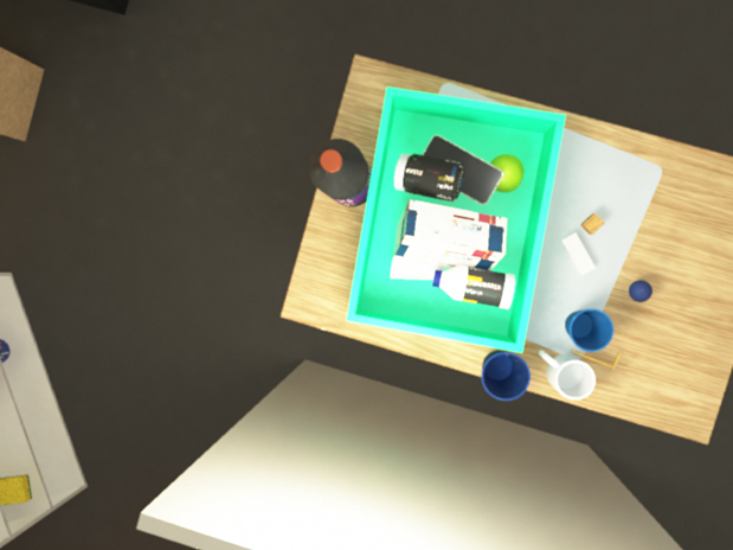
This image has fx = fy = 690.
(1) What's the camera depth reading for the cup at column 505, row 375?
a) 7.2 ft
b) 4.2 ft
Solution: b) 4.2 ft
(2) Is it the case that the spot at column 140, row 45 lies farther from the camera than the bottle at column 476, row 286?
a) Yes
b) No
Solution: a) Yes
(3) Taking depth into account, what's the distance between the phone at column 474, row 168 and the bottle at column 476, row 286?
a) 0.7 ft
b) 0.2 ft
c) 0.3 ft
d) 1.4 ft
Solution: a) 0.7 ft
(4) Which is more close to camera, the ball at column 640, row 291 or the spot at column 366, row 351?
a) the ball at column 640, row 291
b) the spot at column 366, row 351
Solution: a) the ball at column 640, row 291
